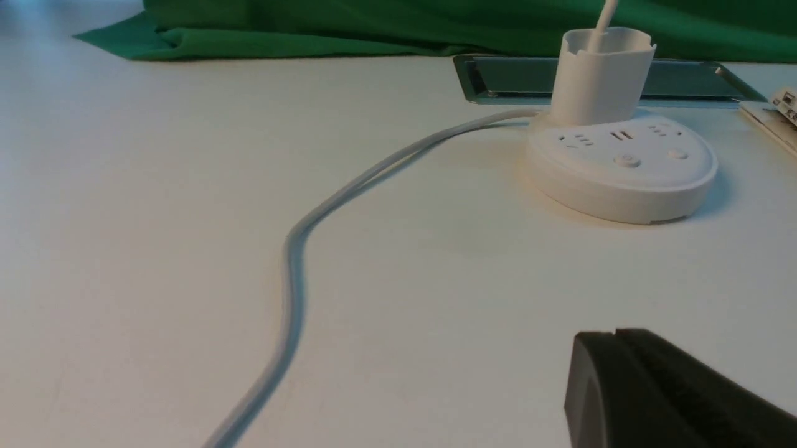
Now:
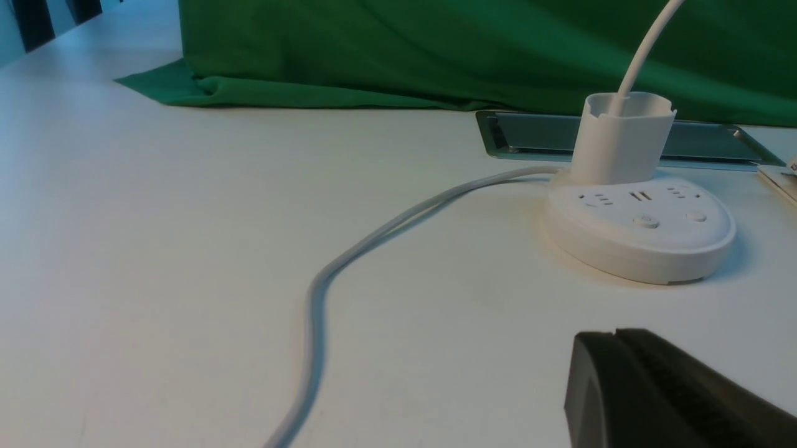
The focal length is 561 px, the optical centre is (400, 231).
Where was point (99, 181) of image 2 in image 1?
[63, 141]
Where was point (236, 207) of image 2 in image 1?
[207, 163]
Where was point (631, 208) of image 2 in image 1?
[611, 148]
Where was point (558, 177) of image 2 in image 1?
[538, 120]
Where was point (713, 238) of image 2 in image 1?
[695, 174]
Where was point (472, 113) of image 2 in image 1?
[449, 58]
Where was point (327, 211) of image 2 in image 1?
[302, 164]
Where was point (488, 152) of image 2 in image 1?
[467, 97]
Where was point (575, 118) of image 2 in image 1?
[554, 59]
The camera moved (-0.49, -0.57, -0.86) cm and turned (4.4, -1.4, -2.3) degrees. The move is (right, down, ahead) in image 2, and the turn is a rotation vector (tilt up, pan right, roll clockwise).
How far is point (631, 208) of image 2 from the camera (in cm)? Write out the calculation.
Same point in image 1: (611, 148)
Lens distortion: small
Corrected for the turn = (611, 148) rotated by (-4.4, 1.4, 2.3) degrees = (627, 200)
Parallax in y = 200 − 208 = -8 px, too small to triangulate
Depth by eye ≈ 41.1 cm
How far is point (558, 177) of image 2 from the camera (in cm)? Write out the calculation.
Same point in image 1: (538, 120)
Lens distortion: small
Corrected for the turn = (538, 120) rotated by (-4.4, 1.4, 2.3) degrees = (554, 169)
Parallax in y = 169 − 177 = -8 px, too small to triangulate
Depth by eye ≈ 45.9 cm
